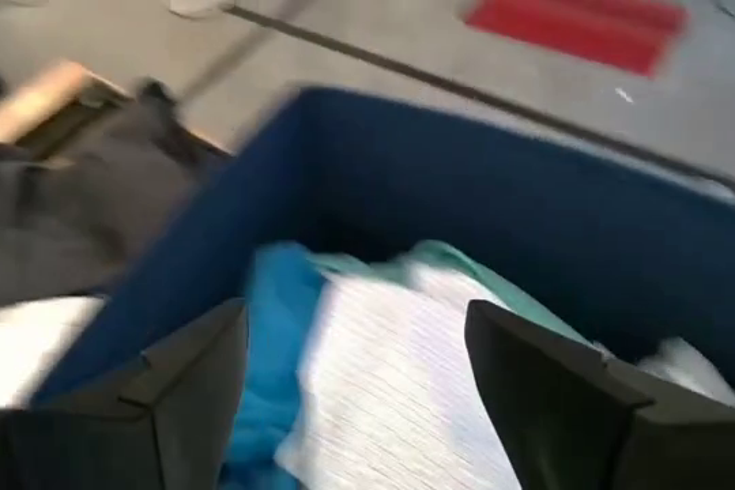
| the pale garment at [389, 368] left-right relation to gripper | Right |
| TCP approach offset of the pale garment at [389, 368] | 11 centimeters |
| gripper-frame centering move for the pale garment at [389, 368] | 3 centimeters to the right; 10 centimeters down |
